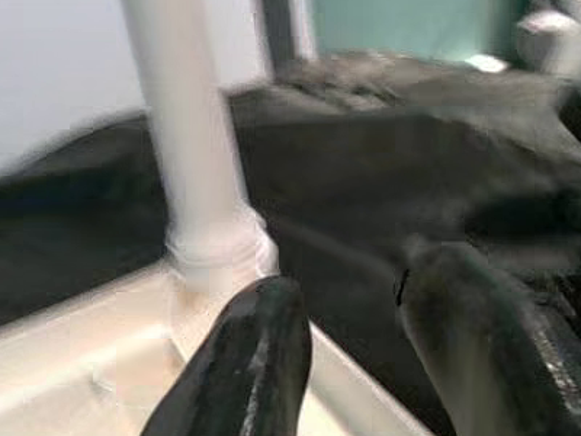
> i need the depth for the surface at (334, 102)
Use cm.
roughly 52.1 cm
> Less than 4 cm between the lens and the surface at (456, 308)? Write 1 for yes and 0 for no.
0
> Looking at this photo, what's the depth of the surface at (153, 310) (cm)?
roughly 28.4 cm
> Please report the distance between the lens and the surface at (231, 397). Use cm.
roughly 6.5 cm
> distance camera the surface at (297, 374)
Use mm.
roughly 81 mm
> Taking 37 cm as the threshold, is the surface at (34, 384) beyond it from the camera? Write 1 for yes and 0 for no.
0
